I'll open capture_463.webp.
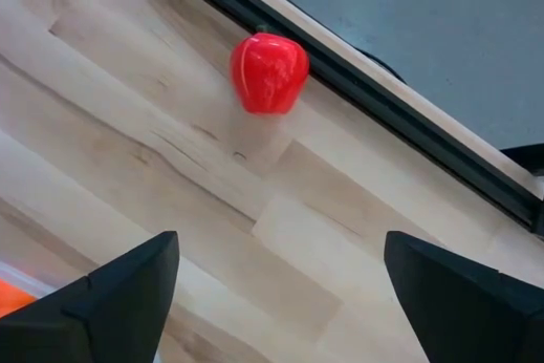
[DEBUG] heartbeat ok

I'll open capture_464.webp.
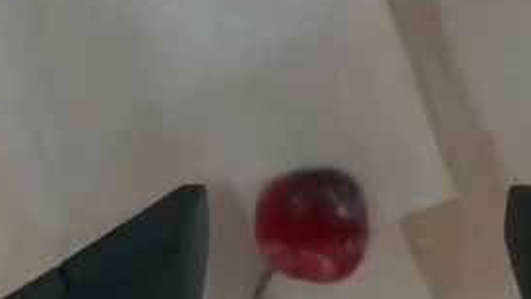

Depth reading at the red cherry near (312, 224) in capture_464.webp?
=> 124 mm.
